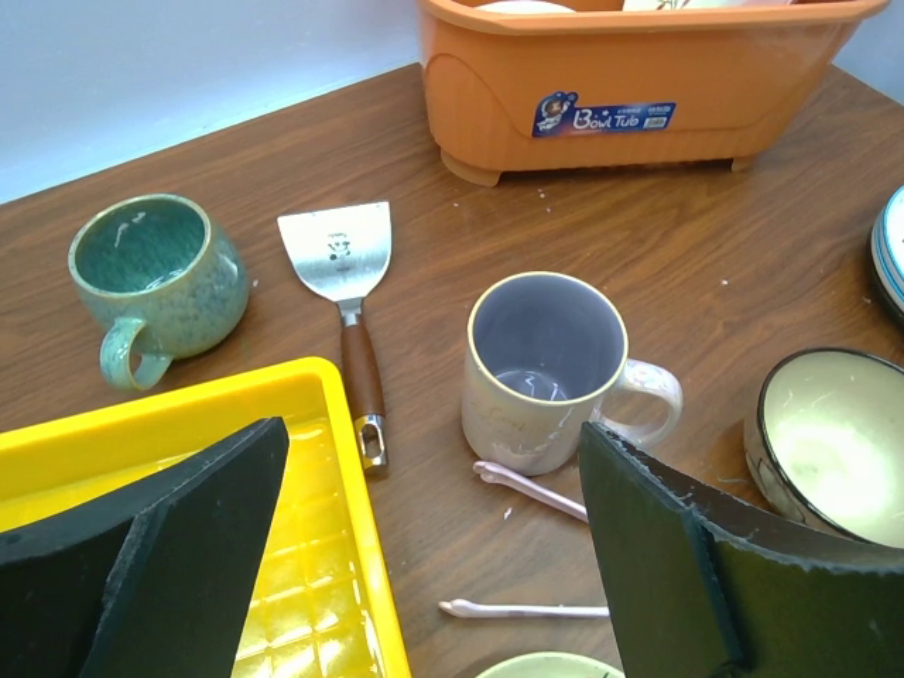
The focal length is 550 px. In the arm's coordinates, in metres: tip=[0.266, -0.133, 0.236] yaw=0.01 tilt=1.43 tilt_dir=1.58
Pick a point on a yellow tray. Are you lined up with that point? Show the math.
Yellow tray: pixel (321, 615)
Going straight down, the gripper lands at: (444, 587)
Error right in the image ≈ -0.072 m
Error up in the image ≈ -0.016 m
Image right, in the arm's axes = (cos(yaw), sin(yaw)) = (cos(0.01), sin(0.01)) = (1.000, 0.010)
Image up, in the arm's axes = (-sin(yaw), cos(yaw)) = (-0.010, 1.000)
Move = error right * image right + error up * image up = -0.072 * (1.000, 0.010) + (-0.016) * (-0.010, 1.000) = (-0.072, -0.017) m
New position = tip + move = (0.266, -0.133) + (-0.072, -0.017) = (0.194, -0.150) m
Length of the move = sqrt((-0.072)^2 + (-0.017)^2) = 0.074 m
Lined up (within 0.02 m)? 0.074 >= 0.02, so no
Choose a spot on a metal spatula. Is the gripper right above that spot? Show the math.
Metal spatula: pixel (341, 247)
Going straight down, the gripper lands at: (444, 587)
Error right in the image ≈ -0.087 m
Error up in the image ≈ 0.252 m
Image right, in the arm's axes = (cos(yaw), sin(yaw)) = (cos(0.01), sin(0.01)) = (1.000, 0.010)
Image up, in the arm's axes = (-sin(yaw), cos(yaw)) = (-0.010, 1.000)
Move = error right * image right + error up * image up = -0.087 * (1.000, 0.010) + 0.252 * (-0.010, 1.000) = (-0.090, 0.251) m
New position = tip + move = (0.266, -0.133) + (-0.090, 0.251) = (0.176, 0.118) m
Length of the move = sqrt((-0.090)^2 + 0.251^2) = 0.267 m
Lined up (within 0.02 m)? 0.267 >= 0.02, so no
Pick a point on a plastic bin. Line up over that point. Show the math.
Plastic bin: pixel (601, 85)
Going straight down, the gripper lands at: (444, 587)
Error right in the image ≈ 0.118 m
Error up in the image ≈ 0.340 m
Image right, in the arm's axes = (cos(yaw), sin(yaw)) = (cos(0.01), sin(0.01)) = (1.000, 0.010)
Image up, in the arm's axes = (-sin(yaw), cos(yaw)) = (-0.010, 1.000)
Move = error right * image right + error up * image up = 0.118 * (1.000, 0.010) + 0.340 * (-0.010, 1.000) = (0.115, 0.341) m
New position = tip + move = (0.266, -0.133) + (0.115, 0.341) = (0.381, 0.208) m
Length of the move = sqrt(0.115^2 + 0.341^2) = 0.360 m
Lined up already (within 0.02 m)? 0.360 >= 0.02, so no
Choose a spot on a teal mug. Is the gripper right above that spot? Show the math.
Teal mug: pixel (180, 302)
Going straight down, the gripper lands at: (444, 587)
Error right in the image ≈ -0.173 m
Error up in the image ≈ 0.159 m
Image right, in the arm's axes = (cos(yaw), sin(yaw)) = (cos(0.01), sin(0.01)) = (1.000, 0.010)
Image up, in the arm's axes = (-sin(yaw), cos(yaw)) = (-0.010, 1.000)
Move = error right * image right + error up * image up = -0.173 * (1.000, 0.010) + 0.159 * (-0.010, 1.000) = (-0.175, 0.157) m
New position = tip + move = (0.266, -0.133) + (-0.175, 0.157) = (0.091, 0.024) m
Length of the move = sqrt((-0.175)^2 + 0.157^2) = 0.235 m
Lined up (within 0.02 m)? 0.235 >= 0.02, so no
